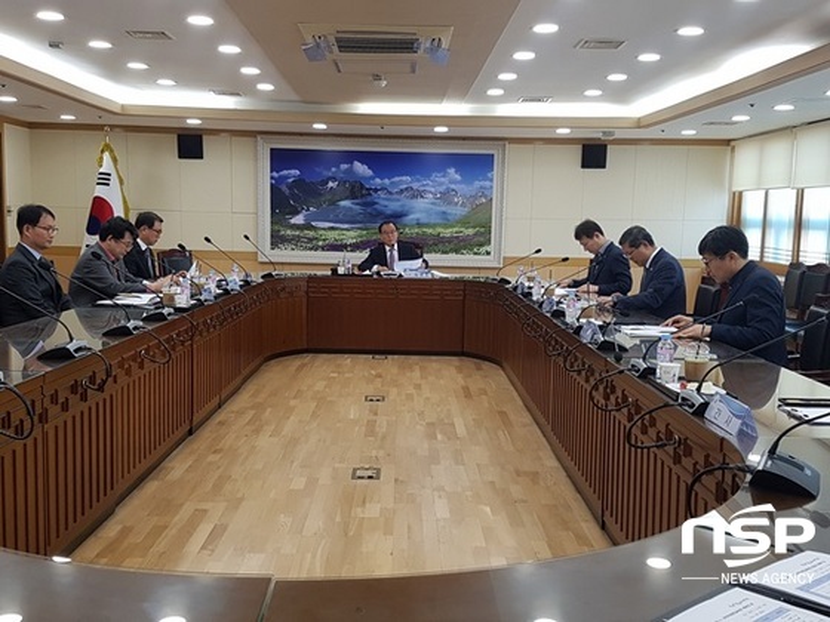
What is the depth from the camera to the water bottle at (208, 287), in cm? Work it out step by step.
Edge pixels: (208, 272), (208, 302)
True size across the view ≈ 20.7 cm
Size in pixels = 302 - 272 = 30 px
Focal length ≈ 620 px
Distance = focal length * true size / size in pixels = 620 * 20.7 / 30 = 427.8 cm
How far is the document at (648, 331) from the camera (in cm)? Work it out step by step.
Edge pixels: (621, 331), (676, 331)
True size across the view ≈ 30.1 cm
Size in pixels = 676 - 621 = 55 px
Distance = focal length * true size / size in pixels = 620 * 30.1 / 55 = 339.3 cm
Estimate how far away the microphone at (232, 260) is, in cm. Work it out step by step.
Edge pixels: (206, 235), (252, 283)
True size across the view ≈ 55.0 cm
Size in pixels = sqrt((252 - 206)^2 + (283 - 235)^2) = 66 px
Distance = focal length * true size / size in pixels = 620 * 55.0 / 66 = 516.7 cm
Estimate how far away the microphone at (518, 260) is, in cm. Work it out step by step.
Edge pixels: (497, 279), (541, 248)
True size across the view ≈ 46.5 cm
Size in pixels = sqrt((541 - 497)^2 + (279 - 248)^2) = 54 px
Distance = focal length * true size / size in pixels = 620 * 46.5 / 54 = 533.9 cm
